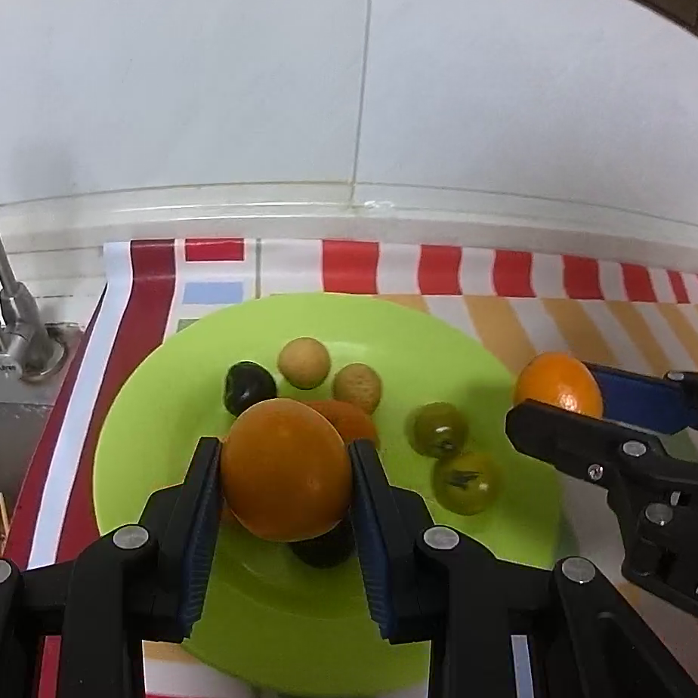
Suppose a cable pulls the large orange seen at (x=283, y=466) and the dark fruit seen at (x=250, y=384) toward the lens at the same speed. Does the large orange seen at (x=283, y=466) arrive first?
[a] yes
[b] no
[a]
If a line-scan sensor read this frame column by column starting from the left edge, which would it capture first, the large orange seen at (x=283, y=466) or the green tomato seen at (x=464, y=483)?
[a] the large orange
[b] the green tomato
[a]
Which is nearer the left edge of the frame, the large orange seen at (x=283, y=466) or the green tomato seen at (x=464, y=483)?
[a] the large orange
[b] the green tomato
[a]
Does the large orange seen at (x=283, y=466) fail to be nearer the lens than the green tomato seen at (x=464, y=483)?
[a] no
[b] yes
[a]
